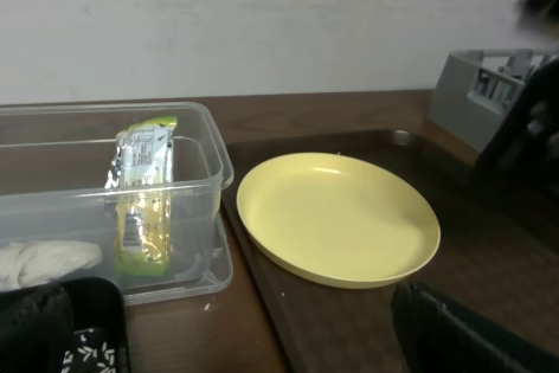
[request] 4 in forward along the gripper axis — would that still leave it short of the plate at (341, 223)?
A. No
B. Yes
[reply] B. Yes
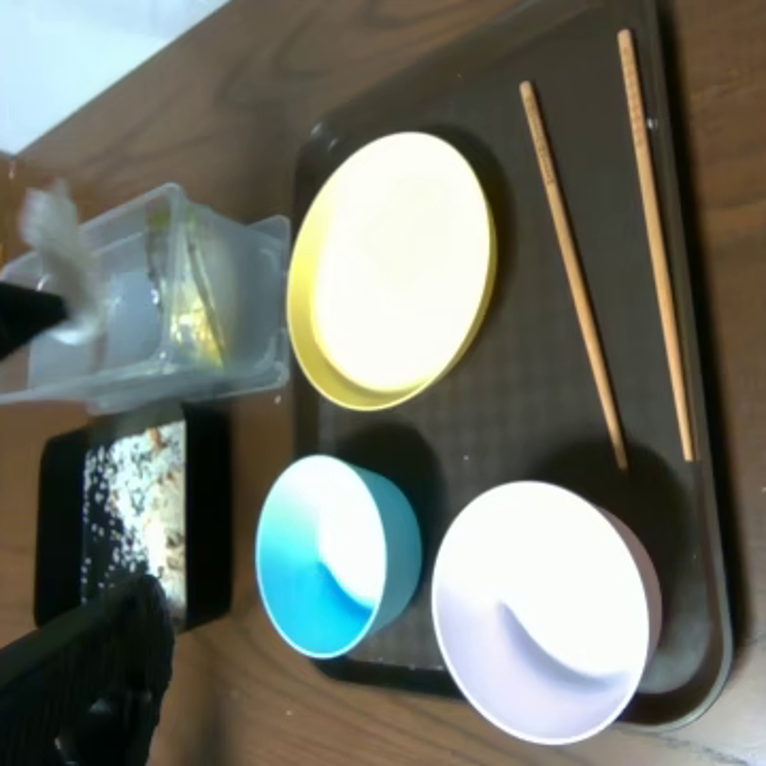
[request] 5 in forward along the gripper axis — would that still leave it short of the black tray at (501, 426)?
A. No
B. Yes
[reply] B. Yes
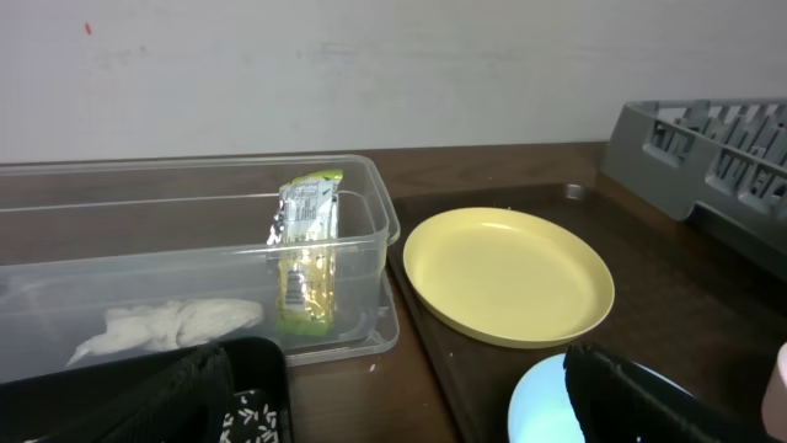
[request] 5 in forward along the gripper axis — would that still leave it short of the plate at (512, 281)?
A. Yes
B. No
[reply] A. Yes
